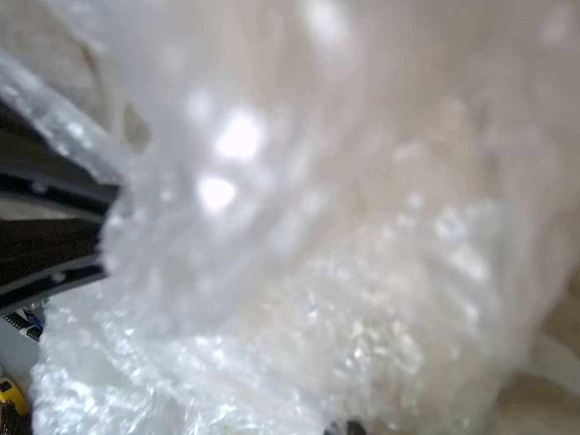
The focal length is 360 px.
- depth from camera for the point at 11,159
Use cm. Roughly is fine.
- Maybe 9 cm.
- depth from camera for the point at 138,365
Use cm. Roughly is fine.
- Maybe 12 cm.
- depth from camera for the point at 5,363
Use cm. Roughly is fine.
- Maybe 62 cm.
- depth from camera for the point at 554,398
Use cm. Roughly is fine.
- Maybe 7 cm.
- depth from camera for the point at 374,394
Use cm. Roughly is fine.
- Maybe 8 cm.
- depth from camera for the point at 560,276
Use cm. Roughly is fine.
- Maybe 6 cm.
